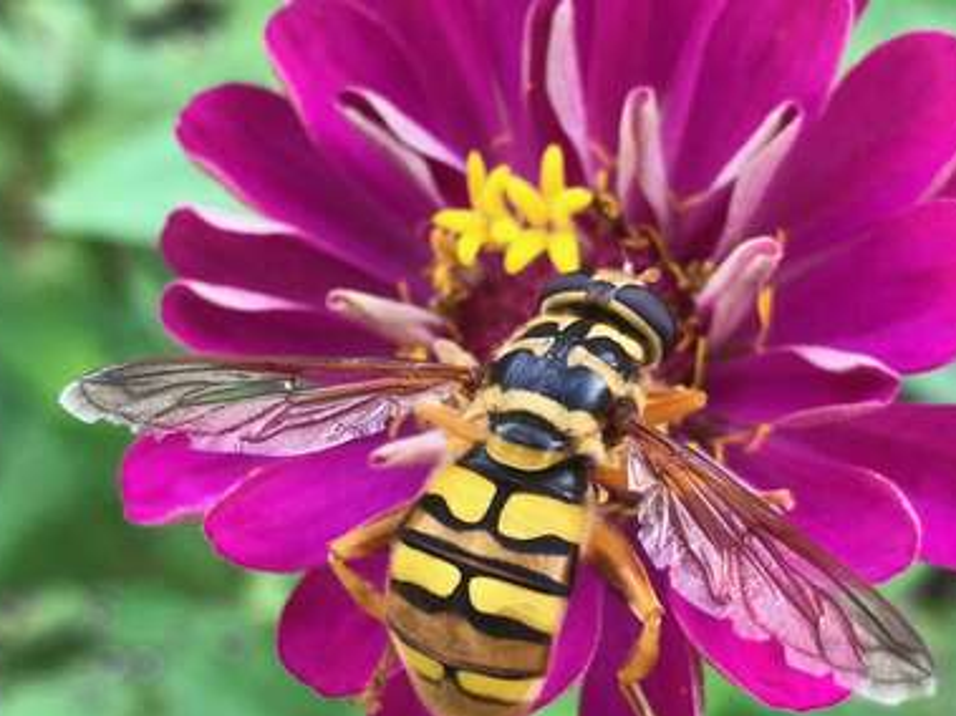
**How far from the camera would you say the yellowjacket hover fly is in centimeters?**
~12.1 centimeters

